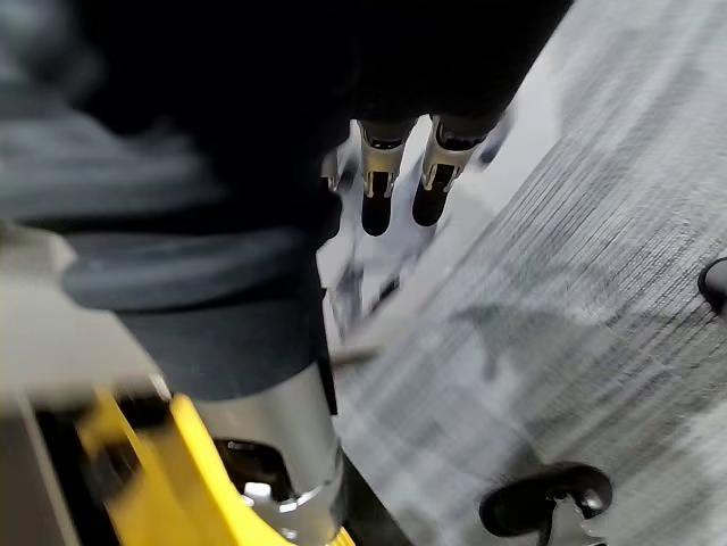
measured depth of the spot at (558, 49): 0.526 m
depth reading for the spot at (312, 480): 0.082 m
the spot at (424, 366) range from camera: 0.617 m
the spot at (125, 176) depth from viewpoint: 0.044 m
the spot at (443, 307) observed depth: 0.607 m
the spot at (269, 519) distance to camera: 0.083 m
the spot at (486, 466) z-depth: 0.549 m
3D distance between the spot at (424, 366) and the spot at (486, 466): 0.181 m
